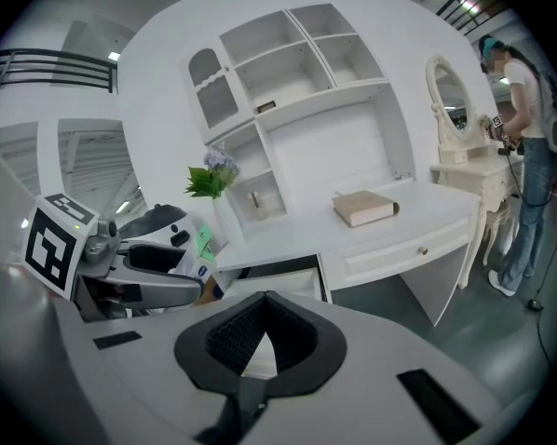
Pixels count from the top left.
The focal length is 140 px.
Input: Say the depth of the point at x=400, y=210.
A: 0.368 metres
B: 0.193 metres
C: 1.332 metres
D: 0.700 metres
Output: A
Input: Has the point at x=379, y=179 got more than 1.4 metres of space between it and the camera?
A: Yes
B: No
Output: B
Input: Estimate the camera's range to the point at x=174, y=146.
A: 0.457 metres
B: 0.884 metres
Output: B
Input: Can you tell how far the point at x=197, y=109 is from the camera?
A: 1.049 metres
B: 1.973 metres
C: 0.558 metres
Output: C
Input: How far away does the point at x=288, y=127 sit from the point where this was shot?
A: 0.348 metres
B: 0.764 metres
Output: B
Input: Distance of the point at x=206, y=320 from the lens?
A: 0.209 metres
B: 0.139 metres
C: 0.062 metres
D: 0.093 metres
Output: C
Input: Next, the distance between the point at x=206, y=320 and the point at x=288, y=127.
A: 2.108 metres
B: 0.954 metres
C: 1.418 metres
Output: B
Input: Estimate depth: the point at x=173, y=191.
A: 1.024 metres
B: 0.728 metres
Output: A
